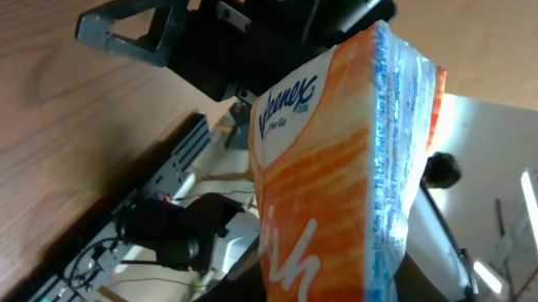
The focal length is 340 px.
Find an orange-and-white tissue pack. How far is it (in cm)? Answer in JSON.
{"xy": [339, 132], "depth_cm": 6.2}
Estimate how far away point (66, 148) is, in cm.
36.8
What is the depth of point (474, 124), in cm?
402.0
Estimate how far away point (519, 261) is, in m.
4.204
